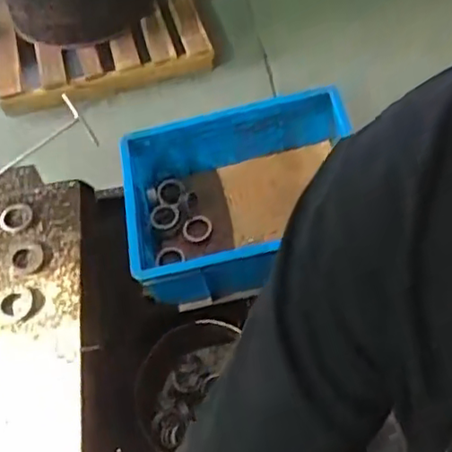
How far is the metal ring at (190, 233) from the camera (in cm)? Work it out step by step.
Edges: (182, 229), (213, 229)
Physical size ≈ 4.8 cm
Size in pixels = 213 − 182 = 31 px
Focal length ≈ 600 px
Depth = focal length × physical size ÷ size in pixels = 600 × 4.8 ÷ 31 = 92.9 cm
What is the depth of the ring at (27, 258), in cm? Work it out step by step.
Edges: (10, 258), (45, 258)
Physical size ≈ 4.6 cm
Size in pixels = 45 − 10 = 35 px
Depth = focal length × physical size ÷ size in pixels = 600 × 4.6 ÷ 35 = 78.9 cm
